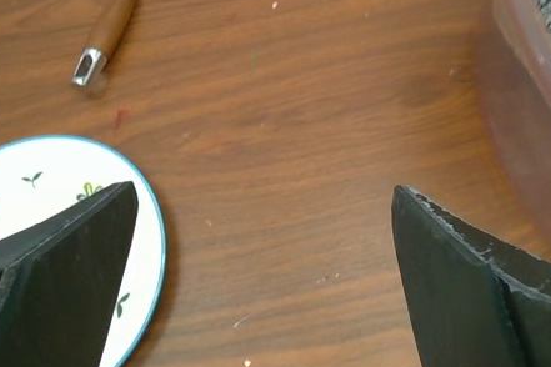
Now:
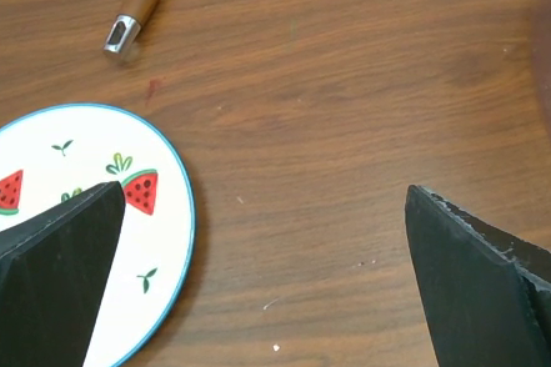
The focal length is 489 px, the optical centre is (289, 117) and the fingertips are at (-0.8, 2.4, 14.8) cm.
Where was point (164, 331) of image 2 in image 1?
[138, 354]
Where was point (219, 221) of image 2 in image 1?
[189, 244]
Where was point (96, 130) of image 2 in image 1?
[67, 160]
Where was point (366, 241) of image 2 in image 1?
[329, 256]
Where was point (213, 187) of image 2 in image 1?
[182, 212]
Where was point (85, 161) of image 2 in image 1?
[55, 192]
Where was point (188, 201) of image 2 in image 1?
[158, 226]
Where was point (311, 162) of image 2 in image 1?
[275, 184]
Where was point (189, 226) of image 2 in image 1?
[160, 250]
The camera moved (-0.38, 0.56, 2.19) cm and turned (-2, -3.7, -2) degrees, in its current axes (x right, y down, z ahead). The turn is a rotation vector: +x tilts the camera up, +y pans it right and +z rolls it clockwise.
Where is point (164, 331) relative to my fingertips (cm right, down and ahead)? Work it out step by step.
In image 1: (138, 354)
Lens distortion: small
Corrected for the turn = (138, 354) rotated by (2, 3.7, 2) degrees = (166, 325)
Parallax in y = 325 − 331 = -6 px, too small to triangulate
Depth by eye ≈ 32.6 cm
Right of the camera = (x − centre x) × depth ÷ focal length = (164 − 289) × 32.6 ÷ 489 = -8.3 cm
Down from the camera = (y − centre y) × depth ÷ focal length = (331 − 117) × 32.6 ÷ 489 = 14.3 cm
From the fingertips = (right, down, depth) − fingertips = (-8.3, 14.3, 32.6) − (-0.8, 2.4, 14.8) = (-7.5, 11.9, 17.8) cm
Would the fingertips close on that exact spot? no
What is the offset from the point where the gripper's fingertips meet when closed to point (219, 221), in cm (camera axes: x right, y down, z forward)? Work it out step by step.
In image 1: (189, 244)
Lens distortion: small
Corrected for the turn = (189, 244) rotated by (2, 3.7, 2) degrees = (218, 222)
Parallax in x = 218 − 219 = -1 px, too small to triangulate
Depth by eye ≈ 35.4 cm
Right of the camera = (x − centre x) × depth ÷ focal length = (219 − 289) × 35.4 ÷ 489 = -5.1 cm
Down from the camera = (y − centre y) × depth ÷ focal length = (221 − 117) × 35.4 ÷ 489 = 7.5 cm
From the fingertips = (right, down, depth) − fingertips = (-5.1, 7.5, 35.4) − (-0.8, 2.4, 14.8) = (-4.3, 5.1, 20.6) cm
Would the fingertips close on that exact spot? no
